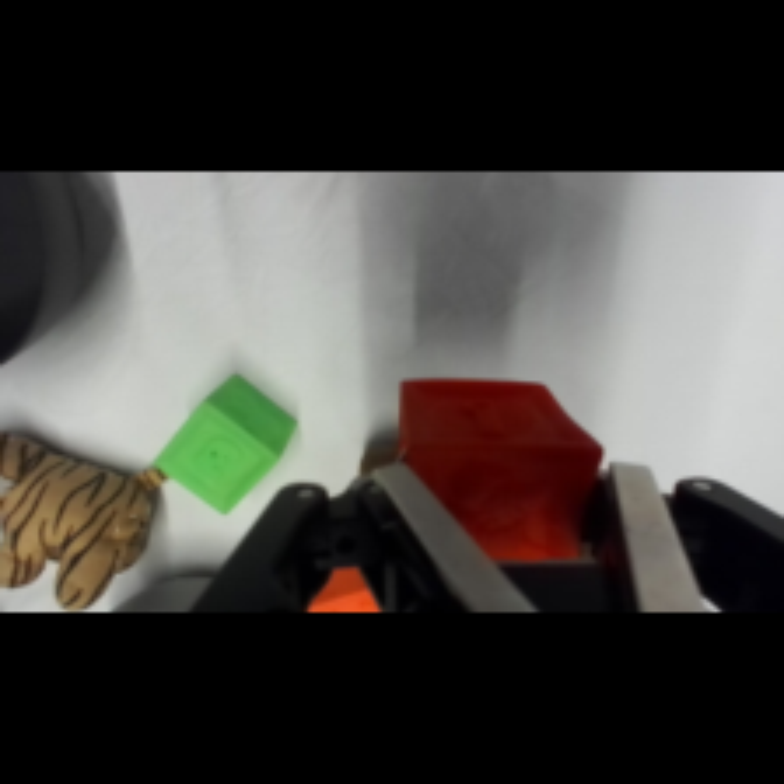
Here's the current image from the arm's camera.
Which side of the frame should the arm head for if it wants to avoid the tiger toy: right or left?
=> right
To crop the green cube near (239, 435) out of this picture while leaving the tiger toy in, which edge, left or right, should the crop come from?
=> right
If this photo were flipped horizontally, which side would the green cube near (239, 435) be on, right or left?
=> right
